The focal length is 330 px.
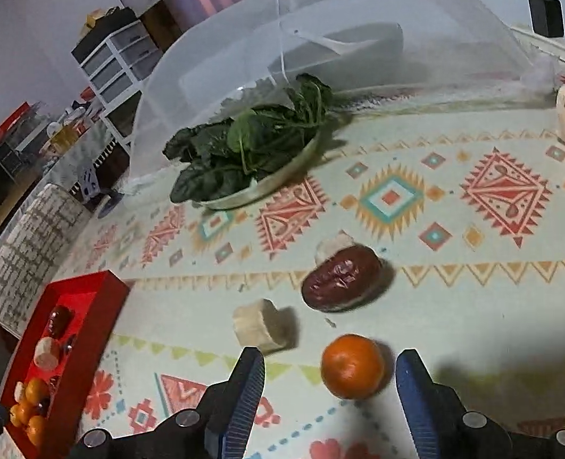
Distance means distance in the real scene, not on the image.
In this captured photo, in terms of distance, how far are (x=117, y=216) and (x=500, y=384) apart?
0.59m

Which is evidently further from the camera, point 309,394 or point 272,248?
point 272,248

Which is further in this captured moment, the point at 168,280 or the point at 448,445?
the point at 168,280

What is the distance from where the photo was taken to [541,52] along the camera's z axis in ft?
0.71

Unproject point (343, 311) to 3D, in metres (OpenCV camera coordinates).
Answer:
(0.038, 0.051, 0.197)

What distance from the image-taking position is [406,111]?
0.33m

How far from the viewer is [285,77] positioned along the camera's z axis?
35.4 cm

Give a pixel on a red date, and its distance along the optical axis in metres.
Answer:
[341, 277], 0.183 metres

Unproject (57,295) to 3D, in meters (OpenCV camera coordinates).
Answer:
(-0.380, 0.094, 0.444)

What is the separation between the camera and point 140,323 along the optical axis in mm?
292

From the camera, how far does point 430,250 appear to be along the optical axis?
0.20m

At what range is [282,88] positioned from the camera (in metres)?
0.35

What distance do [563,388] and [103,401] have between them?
1.153 feet

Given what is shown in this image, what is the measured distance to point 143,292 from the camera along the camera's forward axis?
0.33 meters

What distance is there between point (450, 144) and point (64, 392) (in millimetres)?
436

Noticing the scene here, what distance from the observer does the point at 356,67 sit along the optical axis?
328mm

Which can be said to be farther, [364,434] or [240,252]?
[240,252]

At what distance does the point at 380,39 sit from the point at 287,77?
4.77 inches
